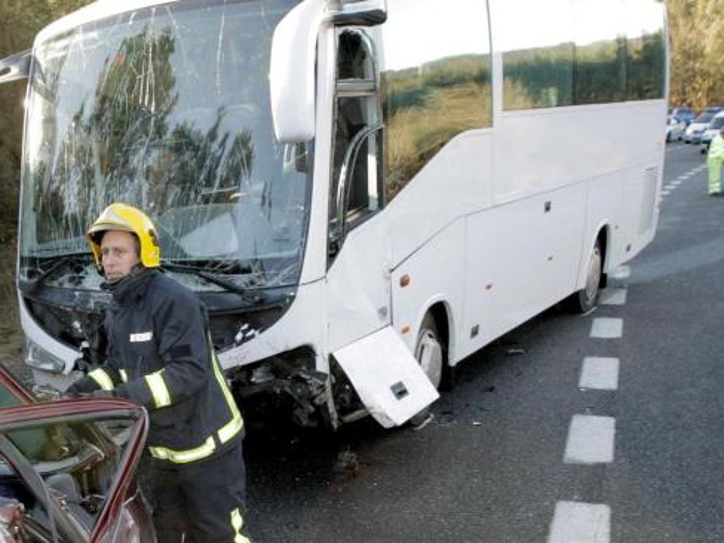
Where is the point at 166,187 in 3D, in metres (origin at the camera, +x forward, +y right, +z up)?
(4.59, -1.04, 0.45)

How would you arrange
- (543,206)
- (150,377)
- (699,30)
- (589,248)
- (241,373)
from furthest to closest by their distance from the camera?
(699,30) → (589,248) → (543,206) → (241,373) → (150,377)

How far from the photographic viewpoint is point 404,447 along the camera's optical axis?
5.54 meters

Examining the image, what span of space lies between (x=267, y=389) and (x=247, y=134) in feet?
4.34

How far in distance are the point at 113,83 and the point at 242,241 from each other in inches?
47.5

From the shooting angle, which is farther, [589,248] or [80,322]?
[589,248]

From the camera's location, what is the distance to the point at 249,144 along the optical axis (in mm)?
4471

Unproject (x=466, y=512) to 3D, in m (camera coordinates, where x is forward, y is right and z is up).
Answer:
(4.62, 0.56, -1.28)

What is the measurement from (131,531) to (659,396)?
4850mm

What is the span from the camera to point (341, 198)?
4.58 meters

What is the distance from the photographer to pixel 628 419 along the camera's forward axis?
5.94 m

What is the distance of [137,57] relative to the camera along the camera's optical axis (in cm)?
470

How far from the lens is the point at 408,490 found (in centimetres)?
490

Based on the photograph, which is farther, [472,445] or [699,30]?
[699,30]

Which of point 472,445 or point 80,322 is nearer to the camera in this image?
point 80,322

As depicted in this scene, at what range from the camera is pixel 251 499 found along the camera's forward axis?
484 cm

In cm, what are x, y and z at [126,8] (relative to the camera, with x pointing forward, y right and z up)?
(485, -133, 149)

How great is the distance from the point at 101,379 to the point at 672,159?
3246 cm

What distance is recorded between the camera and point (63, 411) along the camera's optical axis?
2041 millimetres

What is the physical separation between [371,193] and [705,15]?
64.0m

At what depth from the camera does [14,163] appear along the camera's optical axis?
10731 millimetres

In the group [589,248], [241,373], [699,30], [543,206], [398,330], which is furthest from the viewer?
[699,30]

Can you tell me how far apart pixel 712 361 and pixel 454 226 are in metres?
2.81
